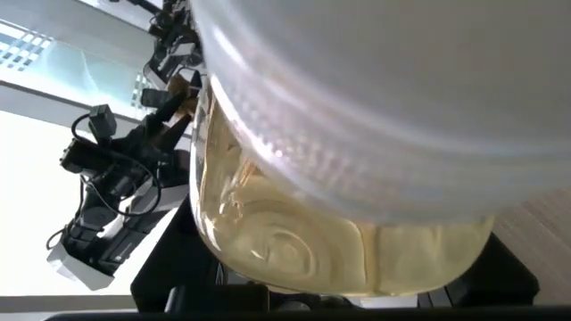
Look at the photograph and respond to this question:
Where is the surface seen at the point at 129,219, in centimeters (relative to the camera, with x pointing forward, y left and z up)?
(50.8, 27.2, -10.5)

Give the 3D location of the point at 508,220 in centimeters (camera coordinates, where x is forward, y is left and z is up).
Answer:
(34.3, -26.7, -7.2)

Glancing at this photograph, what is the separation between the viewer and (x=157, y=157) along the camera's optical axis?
515mm

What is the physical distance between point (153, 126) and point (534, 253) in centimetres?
58.2

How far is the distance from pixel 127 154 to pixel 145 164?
34 mm

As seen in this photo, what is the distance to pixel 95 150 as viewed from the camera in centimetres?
47.0

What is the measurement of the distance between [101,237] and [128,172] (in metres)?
0.126

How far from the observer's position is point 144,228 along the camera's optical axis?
0.516 m

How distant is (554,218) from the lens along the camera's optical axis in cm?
31.2

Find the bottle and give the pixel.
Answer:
(358, 178)

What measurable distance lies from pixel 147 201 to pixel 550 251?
563mm

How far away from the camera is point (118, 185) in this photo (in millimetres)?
490

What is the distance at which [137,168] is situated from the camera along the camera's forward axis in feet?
1.640

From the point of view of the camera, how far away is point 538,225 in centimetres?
32.1

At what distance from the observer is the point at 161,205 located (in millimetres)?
517
